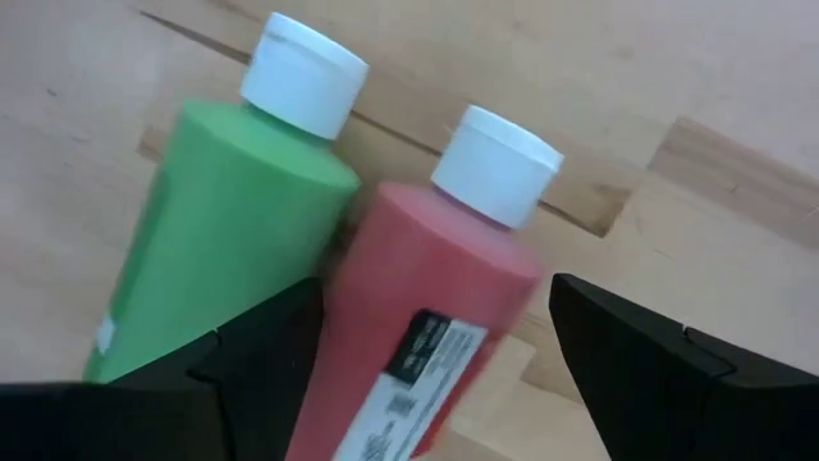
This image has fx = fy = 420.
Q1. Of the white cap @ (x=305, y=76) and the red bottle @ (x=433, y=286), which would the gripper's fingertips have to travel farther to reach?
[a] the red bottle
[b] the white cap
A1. b

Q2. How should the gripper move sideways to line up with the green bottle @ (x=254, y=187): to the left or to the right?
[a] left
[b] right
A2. a

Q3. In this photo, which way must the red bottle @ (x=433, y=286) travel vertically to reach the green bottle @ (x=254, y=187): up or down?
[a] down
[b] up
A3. b

